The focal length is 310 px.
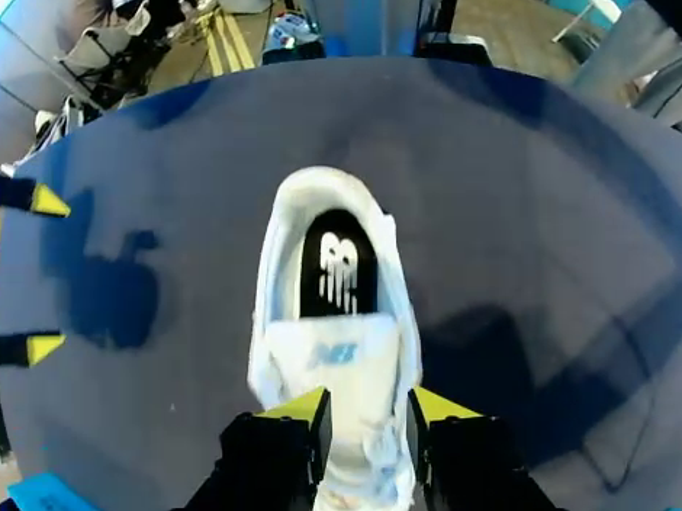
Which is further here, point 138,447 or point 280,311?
point 138,447

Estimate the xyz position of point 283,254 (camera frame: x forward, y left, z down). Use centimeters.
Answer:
(19.2, 3.6, -0.1)

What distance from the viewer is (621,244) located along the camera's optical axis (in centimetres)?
23.1

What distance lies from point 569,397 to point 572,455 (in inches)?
2.84

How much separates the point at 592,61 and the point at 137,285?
1.31m

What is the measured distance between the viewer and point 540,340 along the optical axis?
22.9 cm

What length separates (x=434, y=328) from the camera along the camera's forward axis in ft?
0.81

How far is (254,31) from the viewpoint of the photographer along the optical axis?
1.36 m

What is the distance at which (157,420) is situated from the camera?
0.853 ft

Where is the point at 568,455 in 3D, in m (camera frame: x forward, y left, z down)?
(0.198, -0.227, 0.203)

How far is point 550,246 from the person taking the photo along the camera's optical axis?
0.801ft

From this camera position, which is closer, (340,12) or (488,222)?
(488,222)

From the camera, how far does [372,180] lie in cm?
27.8

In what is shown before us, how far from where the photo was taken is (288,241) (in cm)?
19.5

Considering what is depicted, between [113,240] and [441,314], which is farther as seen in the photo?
[113,240]

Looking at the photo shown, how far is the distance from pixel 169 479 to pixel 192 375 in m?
0.15

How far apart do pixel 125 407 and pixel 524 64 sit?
1.84 metres
